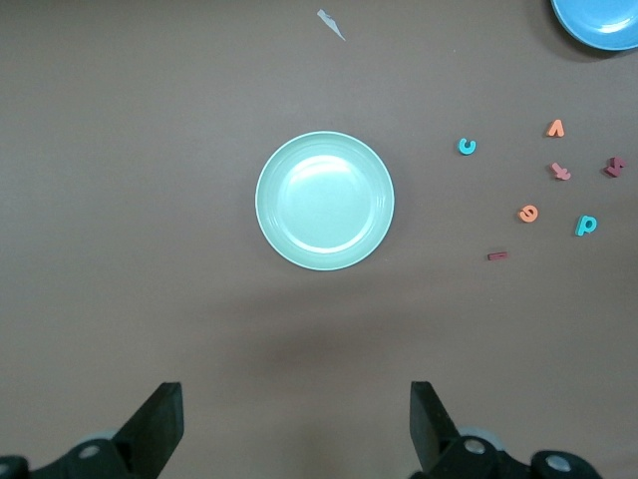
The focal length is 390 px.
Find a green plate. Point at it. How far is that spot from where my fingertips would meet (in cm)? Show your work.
Where the fingertips would meet: at (297, 390), depth ≈ 16.4 cm
Green plate: at (324, 197), depth ≈ 56.6 cm
Ahead = object depth − fingertip depth = 56.6 − 16.4 = 40.2 cm
Right of the fingertips ≈ 1.4 cm
Down from the fingertips ≈ -13.1 cm
Total distance = √(ahead² + right² + down²) = √(40.2² + 1.4² + (-13.1)²) = 42.3 cm
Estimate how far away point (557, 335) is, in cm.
60.8
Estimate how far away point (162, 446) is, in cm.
13.2
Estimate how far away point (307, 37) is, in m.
0.546
